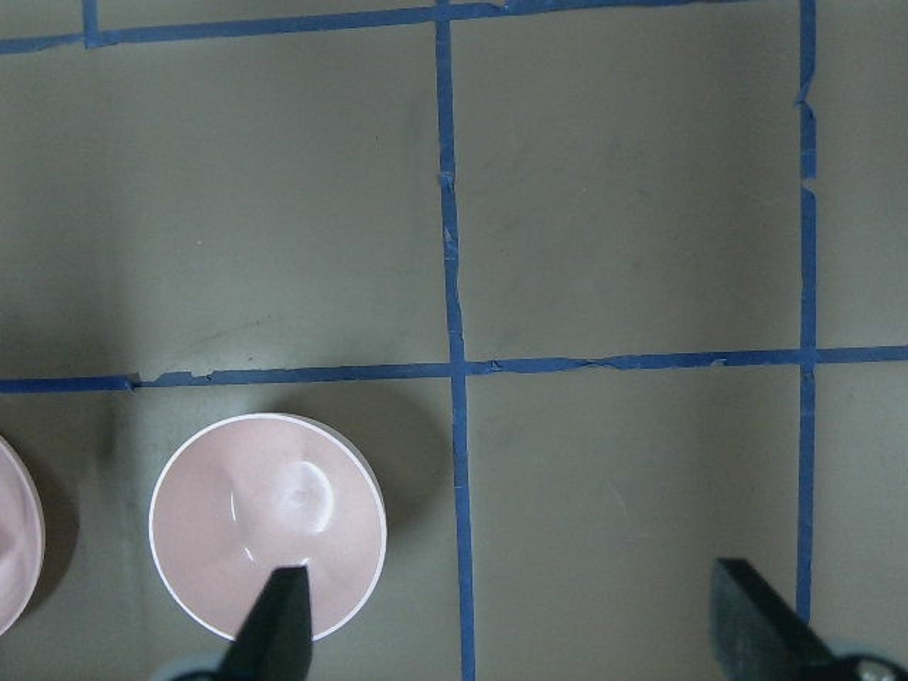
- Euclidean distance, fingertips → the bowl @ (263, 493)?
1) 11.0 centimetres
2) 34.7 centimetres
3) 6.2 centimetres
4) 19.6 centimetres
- 2) 34.7 centimetres
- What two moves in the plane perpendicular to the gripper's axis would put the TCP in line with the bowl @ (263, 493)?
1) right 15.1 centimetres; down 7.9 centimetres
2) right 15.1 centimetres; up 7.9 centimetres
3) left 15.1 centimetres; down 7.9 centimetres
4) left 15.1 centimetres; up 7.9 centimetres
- 3) left 15.1 centimetres; down 7.9 centimetres
